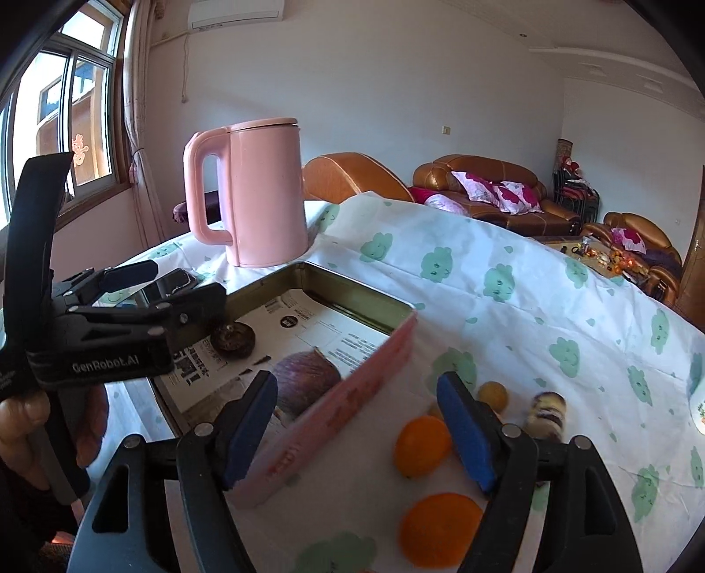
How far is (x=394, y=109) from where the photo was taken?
206.4 centimetres

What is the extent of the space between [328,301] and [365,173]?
3.698ft

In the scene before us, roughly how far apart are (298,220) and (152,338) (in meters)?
0.332

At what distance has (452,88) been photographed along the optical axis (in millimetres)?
2061

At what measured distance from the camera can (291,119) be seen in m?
0.303

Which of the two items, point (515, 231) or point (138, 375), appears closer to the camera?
point (138, 375)

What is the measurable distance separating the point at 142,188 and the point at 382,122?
2.116 metres

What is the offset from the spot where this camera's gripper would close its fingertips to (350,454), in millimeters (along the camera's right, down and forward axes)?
(-5, 64, 31)

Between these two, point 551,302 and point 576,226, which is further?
point 576,226

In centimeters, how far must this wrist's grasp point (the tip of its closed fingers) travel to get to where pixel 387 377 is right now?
8.6

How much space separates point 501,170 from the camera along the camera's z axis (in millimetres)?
2491

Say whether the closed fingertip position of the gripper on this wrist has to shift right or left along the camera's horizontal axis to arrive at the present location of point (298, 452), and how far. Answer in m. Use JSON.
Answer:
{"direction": "left", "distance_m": 0.035}

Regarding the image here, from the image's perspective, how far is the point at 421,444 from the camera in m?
0.141

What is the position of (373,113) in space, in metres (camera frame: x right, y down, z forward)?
(0.160, -1.742, 2.040)

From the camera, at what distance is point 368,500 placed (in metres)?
0.133

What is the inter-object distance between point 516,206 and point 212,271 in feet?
8.895

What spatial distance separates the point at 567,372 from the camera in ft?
0.686

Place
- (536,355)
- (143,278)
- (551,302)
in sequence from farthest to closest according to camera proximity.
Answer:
(551,302)
(536,355)
(143,278)

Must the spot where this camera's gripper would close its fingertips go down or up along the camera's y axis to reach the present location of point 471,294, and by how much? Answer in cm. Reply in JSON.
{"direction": "up", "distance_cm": 4.8}

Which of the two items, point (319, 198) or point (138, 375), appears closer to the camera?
point (138, 375)

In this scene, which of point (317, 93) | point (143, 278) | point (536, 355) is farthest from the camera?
point (317, 93)

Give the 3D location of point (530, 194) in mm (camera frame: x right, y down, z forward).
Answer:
(1972, -1230, 2408)

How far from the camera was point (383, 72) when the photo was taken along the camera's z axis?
1823 millimetres

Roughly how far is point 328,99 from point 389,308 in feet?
7.876

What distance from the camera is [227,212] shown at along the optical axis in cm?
33.6

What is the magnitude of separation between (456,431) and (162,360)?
0.116 m

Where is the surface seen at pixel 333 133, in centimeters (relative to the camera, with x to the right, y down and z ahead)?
(-19.6, -150.0, 204.1)
